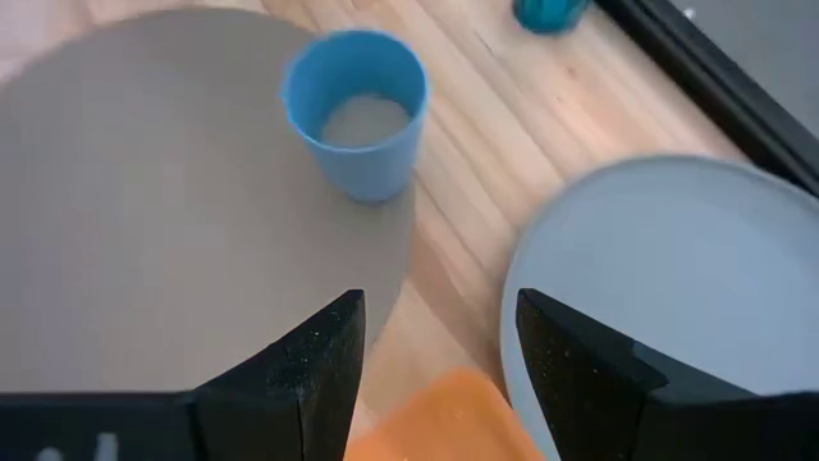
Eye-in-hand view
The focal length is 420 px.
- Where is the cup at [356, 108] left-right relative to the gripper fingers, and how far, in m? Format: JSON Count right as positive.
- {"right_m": -0.052}
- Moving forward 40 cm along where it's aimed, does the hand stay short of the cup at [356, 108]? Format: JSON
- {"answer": false}
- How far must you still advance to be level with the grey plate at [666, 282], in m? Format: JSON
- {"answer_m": 0.173}
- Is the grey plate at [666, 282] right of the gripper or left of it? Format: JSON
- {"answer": "right"}
